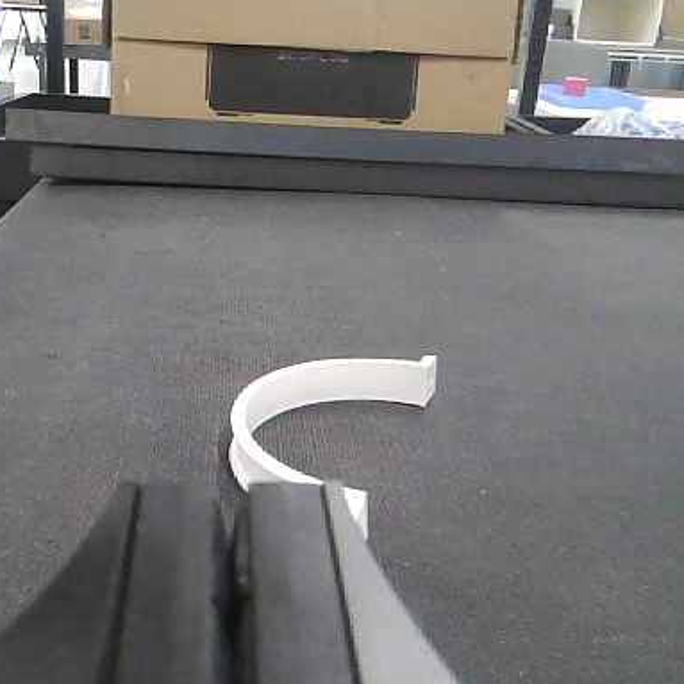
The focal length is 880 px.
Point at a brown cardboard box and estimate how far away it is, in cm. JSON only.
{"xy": [256, 24], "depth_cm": 102.7}
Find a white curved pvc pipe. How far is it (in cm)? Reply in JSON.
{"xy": [390, 381], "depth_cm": 52.8}
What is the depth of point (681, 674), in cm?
32.6
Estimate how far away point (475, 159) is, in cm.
103.7
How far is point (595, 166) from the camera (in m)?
1.032
